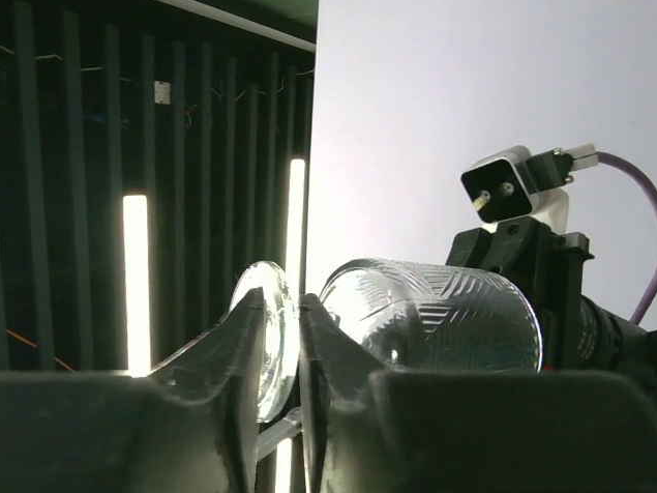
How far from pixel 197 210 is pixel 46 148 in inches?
27.03

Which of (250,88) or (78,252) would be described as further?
(250,88)

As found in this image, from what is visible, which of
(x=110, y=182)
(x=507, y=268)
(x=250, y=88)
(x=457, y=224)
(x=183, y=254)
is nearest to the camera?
(x=507, y=268)

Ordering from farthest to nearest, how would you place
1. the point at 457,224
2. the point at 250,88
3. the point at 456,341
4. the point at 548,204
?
the point at 250,88
the point at 457,224
the point at 548,204
the point at 456,341

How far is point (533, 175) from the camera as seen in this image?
29.2 cm

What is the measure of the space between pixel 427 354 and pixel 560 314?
0.107 m

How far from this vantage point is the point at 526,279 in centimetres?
25.1

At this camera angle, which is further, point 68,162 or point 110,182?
point 110,182

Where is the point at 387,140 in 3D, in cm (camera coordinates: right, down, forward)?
(10.1, -18.6, 79.6)

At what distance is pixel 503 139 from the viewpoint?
2.266ft

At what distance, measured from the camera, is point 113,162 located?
63.34 inches

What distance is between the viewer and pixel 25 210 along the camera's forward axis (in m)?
1.423

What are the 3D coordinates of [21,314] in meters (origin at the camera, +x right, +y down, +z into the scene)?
(-1.076, 0.237, 1.468)

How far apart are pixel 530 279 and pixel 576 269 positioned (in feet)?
0.092

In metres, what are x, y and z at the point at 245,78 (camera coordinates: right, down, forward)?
(-0.403, -0.812, 2.130)

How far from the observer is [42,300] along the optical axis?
149.3cm

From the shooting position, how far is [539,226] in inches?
10.14

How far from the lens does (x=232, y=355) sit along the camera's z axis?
0.085 meters

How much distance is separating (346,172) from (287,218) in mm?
1691

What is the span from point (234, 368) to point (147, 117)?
1.840 meters

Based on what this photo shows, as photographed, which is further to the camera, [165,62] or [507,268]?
[165,62]

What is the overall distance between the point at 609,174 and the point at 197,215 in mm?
1711

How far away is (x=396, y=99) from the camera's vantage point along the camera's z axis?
776 mm
